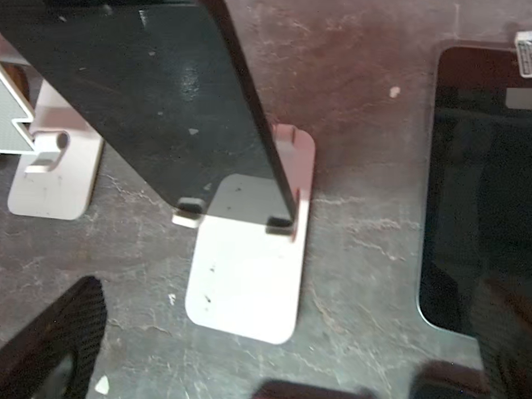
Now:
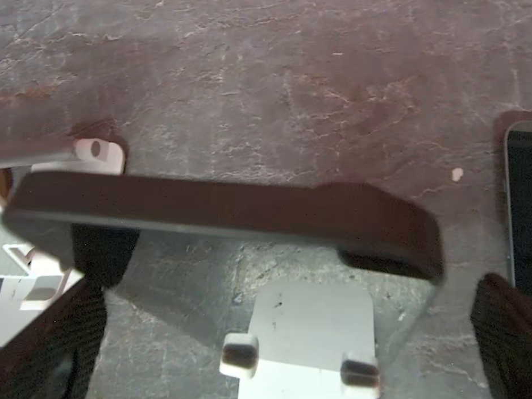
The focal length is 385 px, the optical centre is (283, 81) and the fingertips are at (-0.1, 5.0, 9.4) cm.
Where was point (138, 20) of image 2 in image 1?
out of view
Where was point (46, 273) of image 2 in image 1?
[47, 150]
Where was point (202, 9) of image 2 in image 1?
out of view
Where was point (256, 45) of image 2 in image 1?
out of view
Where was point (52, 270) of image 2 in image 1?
[51, 146]
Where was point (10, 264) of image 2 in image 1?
[18, 137]
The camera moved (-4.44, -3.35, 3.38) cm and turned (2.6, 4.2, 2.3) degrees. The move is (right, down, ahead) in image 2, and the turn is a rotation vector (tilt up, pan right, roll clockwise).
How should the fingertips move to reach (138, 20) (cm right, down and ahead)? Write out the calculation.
Same point in image 1: out of view, so can't triangulate
Depth ≈ 29.5 cm
Right of the camera ≈ -11.1 cm
Down from the camera ≈ -4.3 cm
From the fingertips = (right, down, depth) − fingertips = (-11.1, -4.3, 29.5) − (-0.1, 5.0, 9.4) = (-11.0, -9.3, 20.1) cm
Would the fingertips close on that exact spot? no
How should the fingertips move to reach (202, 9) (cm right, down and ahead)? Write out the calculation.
Same point in image 1: out of view, so can't triangulate
Depth ≈ 28.8 cm
Right of the camera ≈ -6.1 cm
Down from the camera ≈ -5.0 cm
From the fingertips = (right, down, depth) − fingertips = (-6.1, -5.0, 28.8) − (-0.1, 5.0, 9.4) = (-6.0, -10.0, 19.4) cm
Would the fingertips close on that exact spot? no
